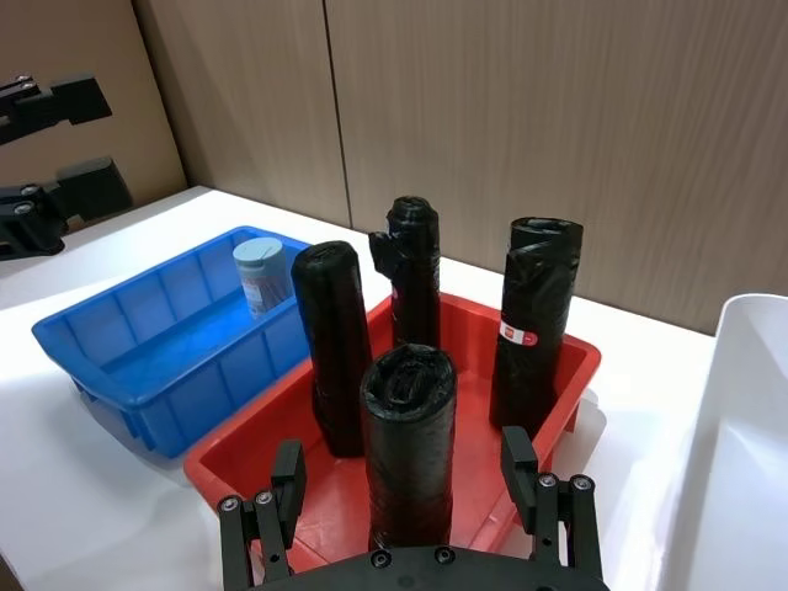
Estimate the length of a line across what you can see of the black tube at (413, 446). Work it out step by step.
Actual size ≈ 3.7 cm
Opposite edges: (365, 446), (452, 446)
Size in the image = 452 - 365 = 87 px
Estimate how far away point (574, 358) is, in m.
0.355
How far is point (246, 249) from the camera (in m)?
0.480
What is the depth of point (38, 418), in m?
0.422
